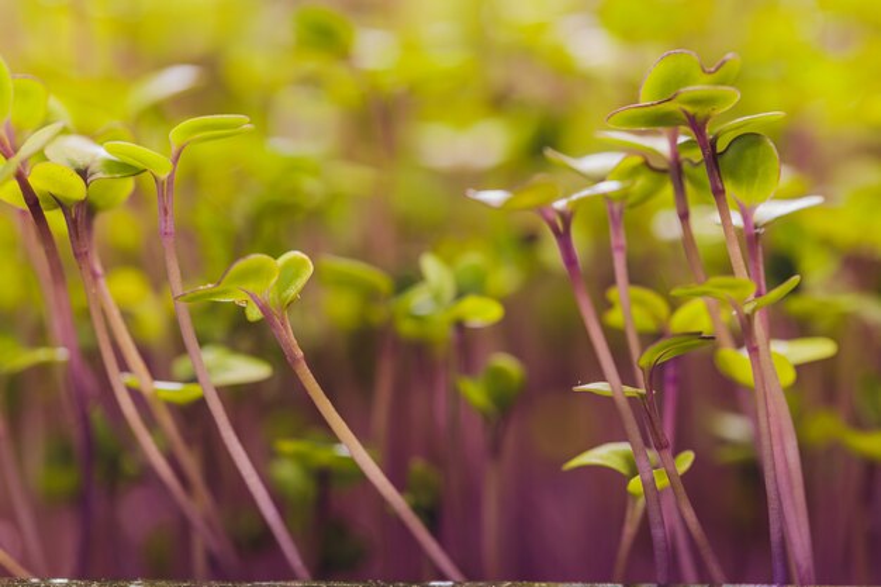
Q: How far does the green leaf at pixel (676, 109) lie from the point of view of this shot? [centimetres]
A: 11.9
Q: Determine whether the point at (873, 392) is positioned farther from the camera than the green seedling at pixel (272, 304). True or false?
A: True.
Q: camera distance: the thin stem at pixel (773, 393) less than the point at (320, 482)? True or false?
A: True.
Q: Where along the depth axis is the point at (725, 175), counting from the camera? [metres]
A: 0.124
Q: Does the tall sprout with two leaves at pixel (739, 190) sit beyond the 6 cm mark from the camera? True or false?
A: True.
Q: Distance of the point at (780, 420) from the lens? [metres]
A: 0.130
